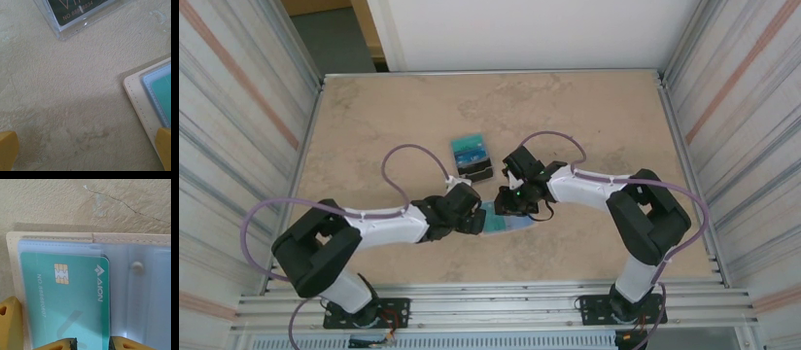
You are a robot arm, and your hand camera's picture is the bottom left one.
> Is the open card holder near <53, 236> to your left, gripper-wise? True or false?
true
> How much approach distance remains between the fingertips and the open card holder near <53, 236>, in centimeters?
4.1 centimeters
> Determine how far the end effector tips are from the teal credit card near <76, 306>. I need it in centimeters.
2.5 centimeters
